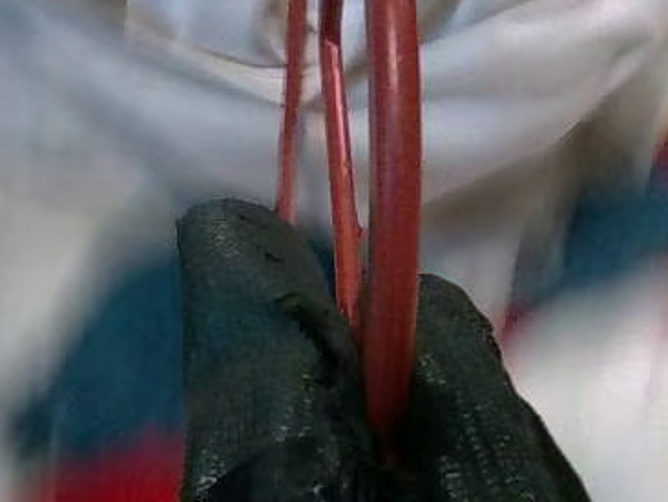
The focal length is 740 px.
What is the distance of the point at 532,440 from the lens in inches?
2.50

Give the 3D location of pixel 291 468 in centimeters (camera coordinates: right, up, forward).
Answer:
(-0.3, -1.6, 5.6)

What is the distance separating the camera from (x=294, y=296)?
0.070 metres

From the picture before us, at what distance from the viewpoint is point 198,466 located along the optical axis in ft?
0.198

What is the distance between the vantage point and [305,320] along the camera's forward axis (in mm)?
67

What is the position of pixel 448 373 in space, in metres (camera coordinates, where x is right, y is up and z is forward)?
(0.010, -0.011, 0.067)

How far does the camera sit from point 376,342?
6.6 centimetres

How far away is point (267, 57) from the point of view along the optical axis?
0.722ft

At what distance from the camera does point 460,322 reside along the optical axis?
2.93 inches

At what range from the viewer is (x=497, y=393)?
0.066 meters
